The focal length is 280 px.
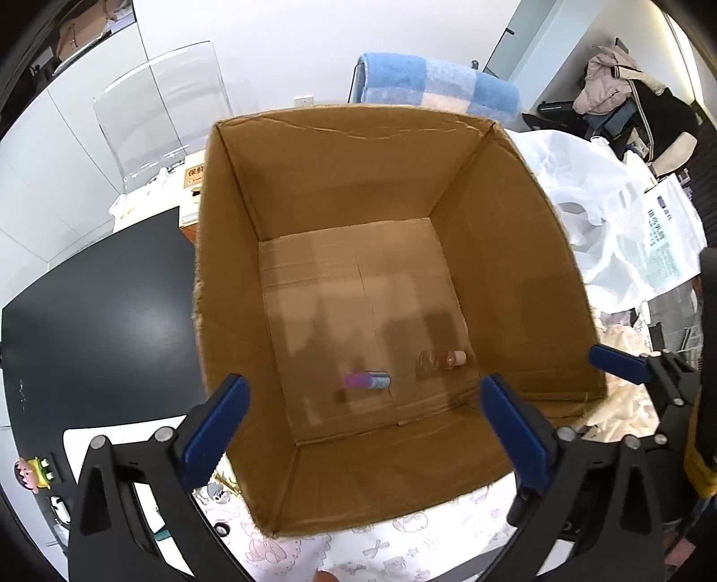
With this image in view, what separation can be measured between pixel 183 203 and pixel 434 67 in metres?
0.55

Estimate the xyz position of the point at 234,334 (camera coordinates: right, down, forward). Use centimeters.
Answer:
(-9.1, 2.7, 17.5)

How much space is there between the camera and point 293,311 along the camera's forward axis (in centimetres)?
33.9

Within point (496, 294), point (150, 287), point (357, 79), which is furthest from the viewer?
point (357, 79)

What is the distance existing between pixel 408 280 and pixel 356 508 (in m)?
0.29

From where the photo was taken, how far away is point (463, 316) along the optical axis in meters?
0.37

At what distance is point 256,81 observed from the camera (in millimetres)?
748

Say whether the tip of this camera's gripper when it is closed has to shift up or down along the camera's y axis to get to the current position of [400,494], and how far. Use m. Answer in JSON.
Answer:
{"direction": "down", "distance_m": 0.091}

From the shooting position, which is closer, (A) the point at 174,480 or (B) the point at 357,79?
(A) the point at 174,480

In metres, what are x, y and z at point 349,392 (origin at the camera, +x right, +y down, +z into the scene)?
(-0.019, 0.119, 0.321)

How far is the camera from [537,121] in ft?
5.78

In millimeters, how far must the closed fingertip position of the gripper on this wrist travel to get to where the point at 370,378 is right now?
188

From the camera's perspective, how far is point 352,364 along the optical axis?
0.33 meters

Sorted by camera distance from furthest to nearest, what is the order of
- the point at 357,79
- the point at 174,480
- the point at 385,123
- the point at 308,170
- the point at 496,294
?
1. the point at 357,79
2. the point at 496,294
3. the point at 308,170
4. the point at 385,123
5. the point at 174,480

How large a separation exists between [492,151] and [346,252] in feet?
0.75

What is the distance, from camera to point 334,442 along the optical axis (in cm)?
29.4

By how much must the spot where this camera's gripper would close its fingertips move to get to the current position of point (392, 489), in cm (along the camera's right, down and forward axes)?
(1.8, 9.4, 1.8)

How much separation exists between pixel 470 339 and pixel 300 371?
9.16 inches

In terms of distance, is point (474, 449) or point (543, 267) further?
point (543, 267)

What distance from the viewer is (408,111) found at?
0.20m

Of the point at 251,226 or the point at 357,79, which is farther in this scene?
the point at 357,79

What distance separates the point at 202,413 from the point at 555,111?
2765 mm

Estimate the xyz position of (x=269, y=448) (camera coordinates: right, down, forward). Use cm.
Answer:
(-7.4, 11.9, 18.1)

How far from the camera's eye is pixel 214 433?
79 mm

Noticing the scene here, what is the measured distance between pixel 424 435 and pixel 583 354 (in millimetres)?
184

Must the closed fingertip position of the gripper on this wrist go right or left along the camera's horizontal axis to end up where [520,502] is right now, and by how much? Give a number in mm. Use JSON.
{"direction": "right", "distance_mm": 52}

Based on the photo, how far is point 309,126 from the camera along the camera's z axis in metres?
0.20
